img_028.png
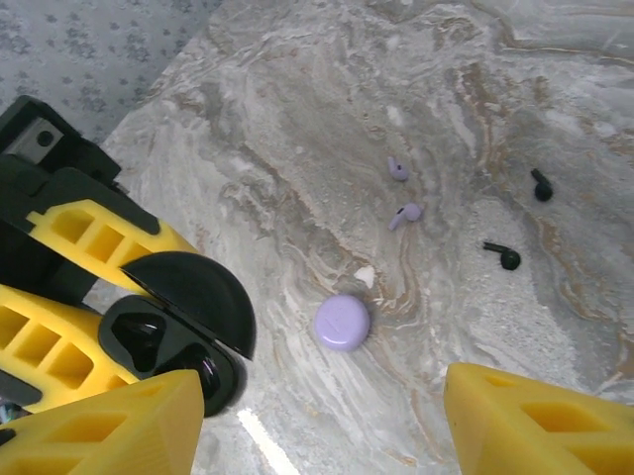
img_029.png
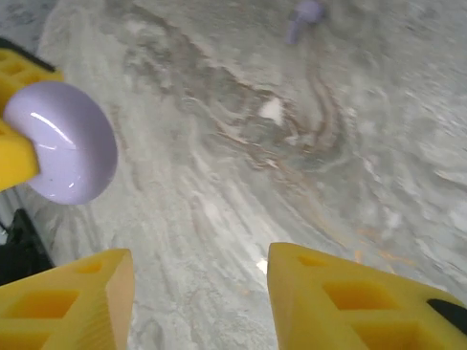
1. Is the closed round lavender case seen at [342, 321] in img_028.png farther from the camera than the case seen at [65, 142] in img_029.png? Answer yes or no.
yes
